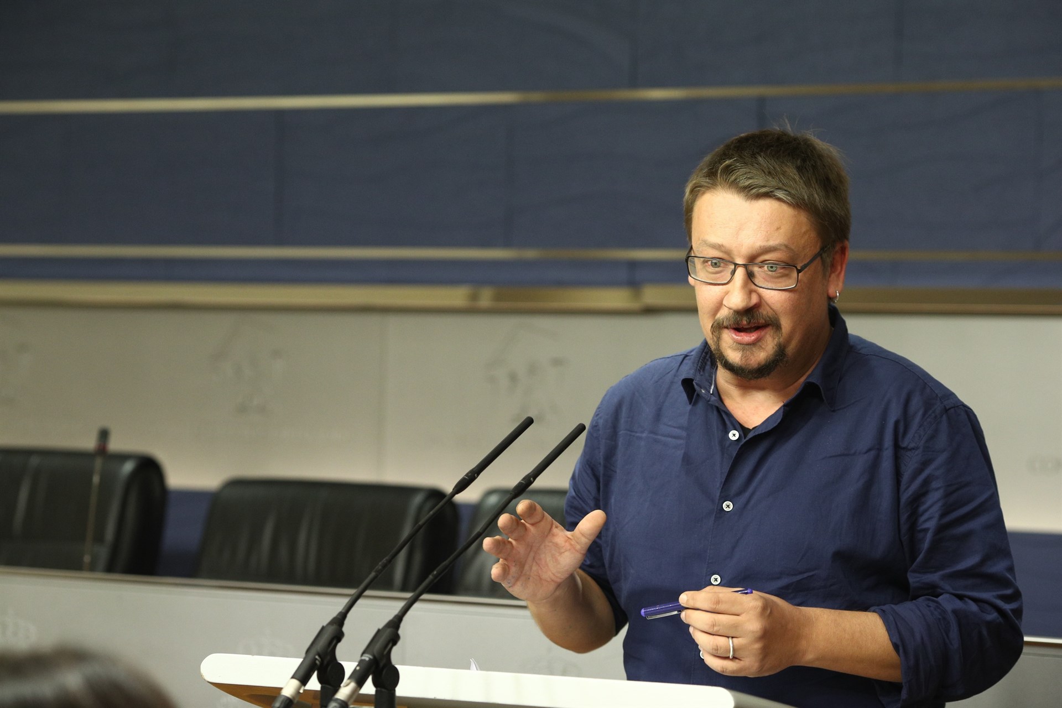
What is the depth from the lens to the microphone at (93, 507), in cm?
659.8
